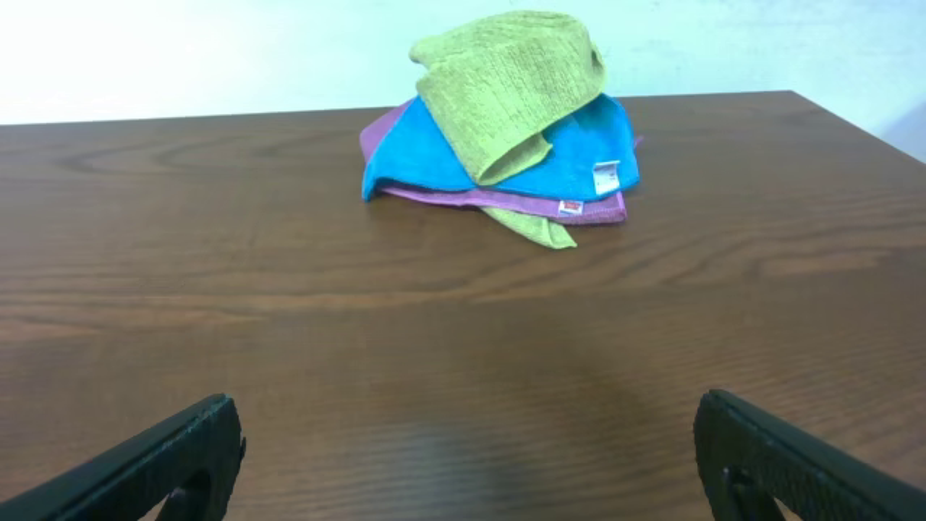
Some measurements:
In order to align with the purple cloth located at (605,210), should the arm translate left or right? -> Right
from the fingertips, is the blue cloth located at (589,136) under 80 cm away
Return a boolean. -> True
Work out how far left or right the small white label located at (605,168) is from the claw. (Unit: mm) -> Right: 121 mm
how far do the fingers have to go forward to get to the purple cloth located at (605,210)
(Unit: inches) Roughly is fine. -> 12 in
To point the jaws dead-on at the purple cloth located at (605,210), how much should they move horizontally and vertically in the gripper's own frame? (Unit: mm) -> Right: 118 mm; down: 52 mm
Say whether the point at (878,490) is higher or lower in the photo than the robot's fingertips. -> Lower
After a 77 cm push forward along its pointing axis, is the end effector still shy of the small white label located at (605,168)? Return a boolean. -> False
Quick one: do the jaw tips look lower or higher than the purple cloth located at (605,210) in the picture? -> Lower
